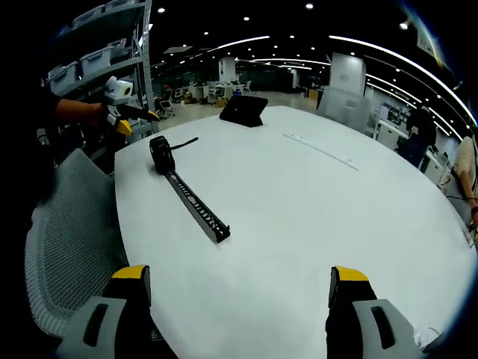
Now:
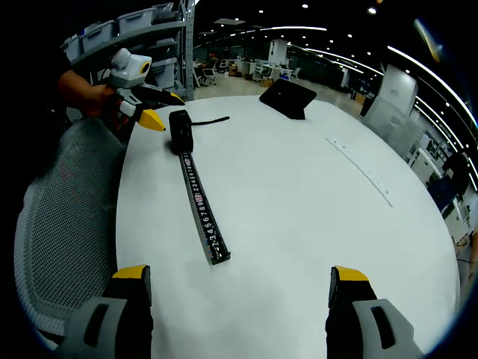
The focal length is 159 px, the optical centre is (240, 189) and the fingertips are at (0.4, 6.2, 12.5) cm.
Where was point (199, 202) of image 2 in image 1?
[193, 201]
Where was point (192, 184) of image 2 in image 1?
[183, 191]
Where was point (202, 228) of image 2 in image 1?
[202, 220]
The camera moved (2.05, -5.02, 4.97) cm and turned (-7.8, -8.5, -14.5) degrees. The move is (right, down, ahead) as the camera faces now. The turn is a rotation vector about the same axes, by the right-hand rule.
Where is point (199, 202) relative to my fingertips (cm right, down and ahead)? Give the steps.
In image 1: (193, 201)
Lens distortion: small
Without the rotation = (193, 201) rotated by (7.8, 8.5, 14.5) degrees = (219, 171)
Disparity in y = 171 - 202 = -31 px
Pixels from centre = 171 - 189 = -18 px
Depth = (focal length * move down - pixels from centre * move ahead) / disparity = (159 * (-5.02) - (-18) * 4.97) / (-31) = (-798.18 - (-89.46)) / (-31) = -708.72 / (-31) = 22.9 cm
Right of the camera = (x - centre x) * depth / focal length = (199 - 240) * 22.9 / 159 = -5.9 cm
Down from the camera = (y - centre y) * depth / focal length = (202 - 189) * 22.9 / 159 = 1.9 cm
Offset = (right, down, depth) - fingertips = (-5.9, 1.9, 22.9) - (0.4, 6.2, 12.5) = (-6.3, -4.3, 10.4) cm
Between the fingers? no
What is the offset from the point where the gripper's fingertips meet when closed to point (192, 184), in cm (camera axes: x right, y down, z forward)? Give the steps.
In image 1: (183, 191)
Lens distortion: small
Without the rotation = (183, 191) rotated by (7.8, 8.5, 14.5) degrees = (212, 159)
Disparity in y = 159 - 184 = -25 px
Pixels from centre = 159 - 189 = -30 px
Depth = (focal length * move down - pixels from centre * move ahead) / disparity = (159 * (-5.02) - (-30) * 4.97) / (-25) = (-798.18 - (-149.1)) / (-25) = -649.08 / (-25) = 26.0 cm
Right of the camera ≈ -8.1 cm
Down from the camera ≈ -0.9 cm
Offset = (right, down, depth) - fingertips = (-8.1, -0.9, 26.0) - (0.4, 6.2, 12.5) = (-8.5, -7.1, 13.5) cm
Between the fingers? no
